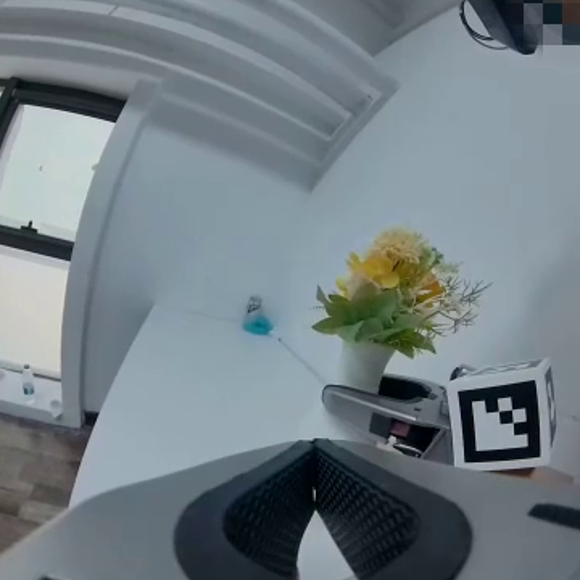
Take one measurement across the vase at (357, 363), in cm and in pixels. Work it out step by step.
True span ≈ 4.1 cm
Edge pixels: (340, 358), (382, 371)
Span in pixels = sqrt((382 - 340)^2 + (371 - 358)^2) = 44 px
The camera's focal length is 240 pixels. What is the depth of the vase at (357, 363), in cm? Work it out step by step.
Depth = focal length * true span / span in pixels = 240 * 4.1 / 44 = 22.4 cm
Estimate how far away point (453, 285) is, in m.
0.192
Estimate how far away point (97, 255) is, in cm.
80.5
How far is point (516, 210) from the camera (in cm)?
37.4
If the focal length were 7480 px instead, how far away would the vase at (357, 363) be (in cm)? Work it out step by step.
Depth = focal length * true span / span in pixels = 7480 * 4.1 / 44 = 697.0 cm
